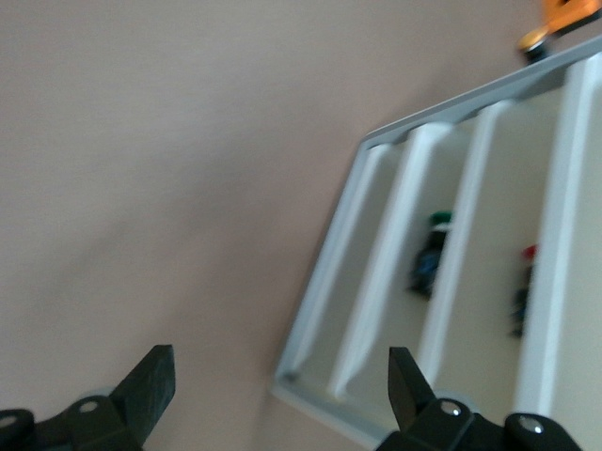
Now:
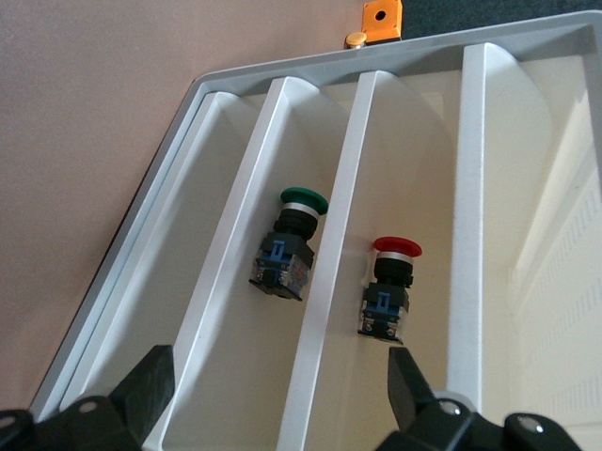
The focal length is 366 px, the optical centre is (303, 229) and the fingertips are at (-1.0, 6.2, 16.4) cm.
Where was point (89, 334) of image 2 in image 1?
[301, 322]
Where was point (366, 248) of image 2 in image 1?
[514, 257]
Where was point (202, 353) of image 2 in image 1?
[367, 340]
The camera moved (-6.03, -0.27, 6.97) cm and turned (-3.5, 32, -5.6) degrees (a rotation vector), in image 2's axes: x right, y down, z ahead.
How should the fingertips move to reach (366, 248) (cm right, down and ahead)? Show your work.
Match in image 1: (514, 257)
Lens distortion: small
Corrected for the turn = (514, 257) rotated by (3.5, -32, 5.6) degrees = (288, 240)
Disparity in x = 288 - 366 = -78 px
Pixels from centre = 288 - 303 = -15 px
Depth = (focal length × move right - pixels from centre × move ahead) / disparity = (366 × (-6.03) - (-15) × 6.97) / (-78) = (-2206.98 - (-104.55)) / (-78) = -2102.43 / (-78) = 27.0 cm
Right of the camera = (x - centre x) × depth / focal length = (366 - 303) × 27.0 / 366 = 4.6 cm
Down from the camera = (y - centre y) × depth / focal length = (248 - 229) × 27.0 / 366 = 1.4 cm
Offset = (right, down, depth) - fingertips = (4.6, 1.4, 27.0) - (-1.0, 6.2, 16.4) = (5.6, -4.8, 10.6) cm
If I closed now, would that point be between the fingertips? no
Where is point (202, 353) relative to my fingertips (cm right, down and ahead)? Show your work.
Match in image 1: (367, 340)
Lens distortion: small
Corrected for the turn = (367, 340) rotated by (3.5, -32, 5.6) degrees = (144, 318)
Disparity in x = 144 - 202 = -58 px
Pixels from centre = 144 - 303 = -159 px
Depth = (focal length × move right - pixels from centre × move ahead) / disparity = (366 × (-6.03) - (-159) × 6.97) / (-58) = (-2206.98 - (-1108.23)) / (-58) = -1098.75 / (-58) = 18.9 cm
Right of the camera = (x - centre x) × depth / focal length = (202 - 303) × 18.9 / 366 = -5.2 cm
Down from the camera = (y - centre y) × depth / focal length = (353 - 229) × 18.9 / 366 = 6.4 cm
Offset = (right, down, depth) - fingertips = (-5.2, 6.4, 18.9) - (-1.0, 6.2, 16.4) = (-4.2, 0.2, 2.5) cm
If I closed now, would that point be between the fingertips? no
